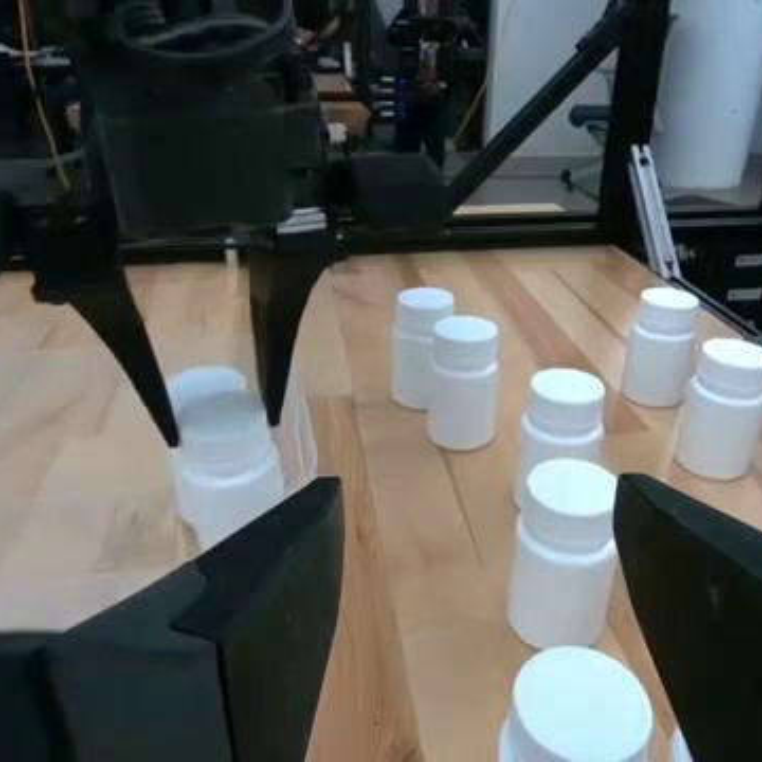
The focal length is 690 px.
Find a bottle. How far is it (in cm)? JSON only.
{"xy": [727, 390], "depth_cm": 35.5}
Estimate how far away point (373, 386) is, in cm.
46.9
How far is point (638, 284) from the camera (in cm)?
65.8
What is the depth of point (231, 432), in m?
0.27
